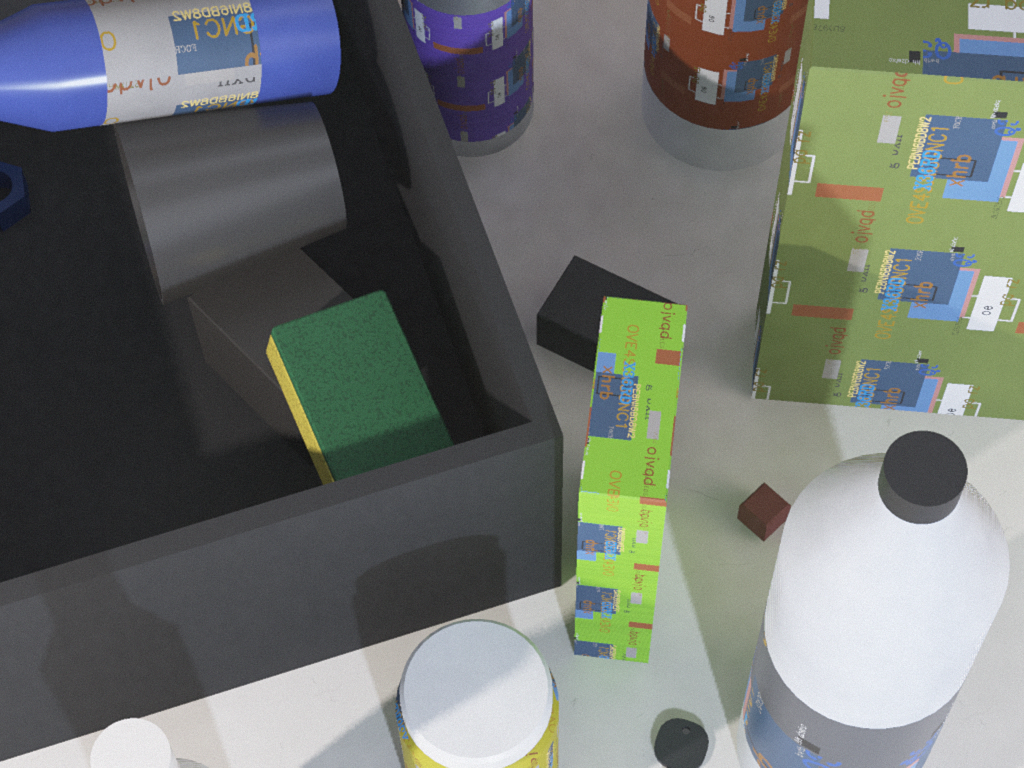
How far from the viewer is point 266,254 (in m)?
1.085

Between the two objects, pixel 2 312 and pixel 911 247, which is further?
pixel 2 312

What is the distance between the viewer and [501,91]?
3.886 ft

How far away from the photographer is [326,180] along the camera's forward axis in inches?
42.24

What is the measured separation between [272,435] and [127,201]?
0.546 ft

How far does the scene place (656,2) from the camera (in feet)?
3.732

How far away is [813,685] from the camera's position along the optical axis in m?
0.900

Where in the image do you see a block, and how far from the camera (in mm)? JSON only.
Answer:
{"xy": [763, 511], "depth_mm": 1111}

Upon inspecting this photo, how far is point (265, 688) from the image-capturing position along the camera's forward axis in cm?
109.1

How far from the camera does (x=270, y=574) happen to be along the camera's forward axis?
0.990 meters

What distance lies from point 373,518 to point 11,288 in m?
0.321

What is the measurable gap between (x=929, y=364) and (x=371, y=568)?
30.0 cm

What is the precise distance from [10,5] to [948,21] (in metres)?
0.540

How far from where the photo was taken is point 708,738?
1073 mm

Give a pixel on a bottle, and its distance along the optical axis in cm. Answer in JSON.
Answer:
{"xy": [873, 611], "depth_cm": 83.7}

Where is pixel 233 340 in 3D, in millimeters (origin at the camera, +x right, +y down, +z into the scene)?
(-137, -21, 1100)

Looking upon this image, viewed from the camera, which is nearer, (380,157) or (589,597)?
(589,597)

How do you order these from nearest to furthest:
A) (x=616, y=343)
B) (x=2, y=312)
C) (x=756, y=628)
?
(x=616, y=343)
(x=756, y=628)
(x=2, y=312)

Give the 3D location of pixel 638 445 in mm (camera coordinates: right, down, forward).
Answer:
(53, 26, 938)
